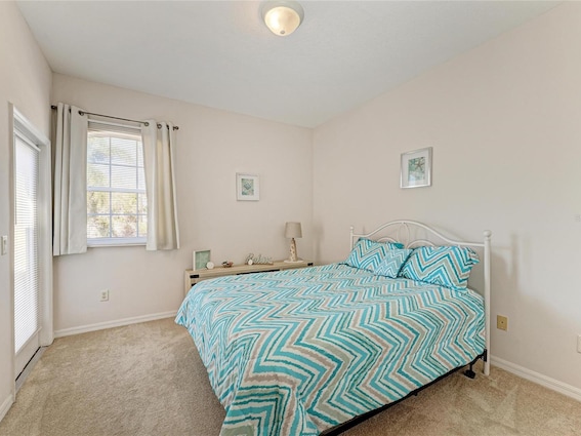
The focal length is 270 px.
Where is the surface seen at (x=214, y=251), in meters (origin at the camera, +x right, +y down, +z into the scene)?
(-1.02, 0.45, 3.55)

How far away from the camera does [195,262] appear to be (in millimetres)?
3319

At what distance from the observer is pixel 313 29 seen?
81.7 inches

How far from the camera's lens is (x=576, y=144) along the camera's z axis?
1863mm

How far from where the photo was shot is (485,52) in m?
2.30

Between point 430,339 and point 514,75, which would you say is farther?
point 514,75

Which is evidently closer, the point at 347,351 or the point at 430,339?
the point at 347,351

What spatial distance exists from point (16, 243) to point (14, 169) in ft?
2.02

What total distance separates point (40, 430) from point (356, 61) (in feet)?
11.4

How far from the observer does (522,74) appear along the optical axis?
2.10 m

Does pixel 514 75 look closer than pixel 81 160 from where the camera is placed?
Yes

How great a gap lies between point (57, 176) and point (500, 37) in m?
4.12

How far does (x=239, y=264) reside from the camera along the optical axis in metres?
3.73

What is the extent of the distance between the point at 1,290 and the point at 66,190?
1282mm

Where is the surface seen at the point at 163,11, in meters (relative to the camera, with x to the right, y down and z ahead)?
(-0.90, -1.46, 1.88)

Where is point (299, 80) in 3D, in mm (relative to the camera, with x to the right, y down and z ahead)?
(92, -1453, 2848)

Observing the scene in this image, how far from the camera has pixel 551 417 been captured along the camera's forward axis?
5.42ft

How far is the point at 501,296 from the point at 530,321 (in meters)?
0.23

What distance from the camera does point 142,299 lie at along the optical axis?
311 cm

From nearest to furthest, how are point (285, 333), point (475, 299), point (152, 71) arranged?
point (285, 333), point (475, 299), point (152, 71)

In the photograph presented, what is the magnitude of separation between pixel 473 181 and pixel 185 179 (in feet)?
10.1

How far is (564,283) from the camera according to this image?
192 centimetres

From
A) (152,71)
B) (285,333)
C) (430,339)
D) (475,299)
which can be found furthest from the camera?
(152,71)
